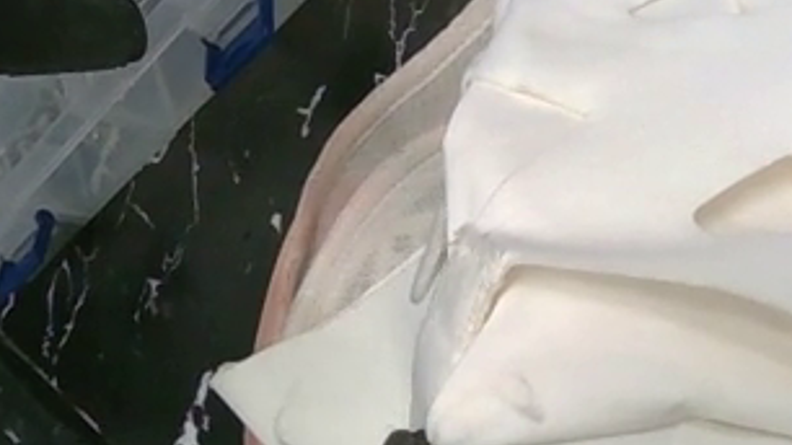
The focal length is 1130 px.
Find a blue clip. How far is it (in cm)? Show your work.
Pixel: (229, 58)
Edge pixels: (204, 76), (274, 0)
Apparent span = √((274 − 204)² + (76 − 0)²) = 103 px
True span ≈ 2.9 cm
Distance from the camera = focal length × true span / apparent span = 1130 × 2.9 / 103 = 31.8 cm
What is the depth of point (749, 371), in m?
0.129
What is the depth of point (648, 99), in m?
0.157
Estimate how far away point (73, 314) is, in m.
0.401
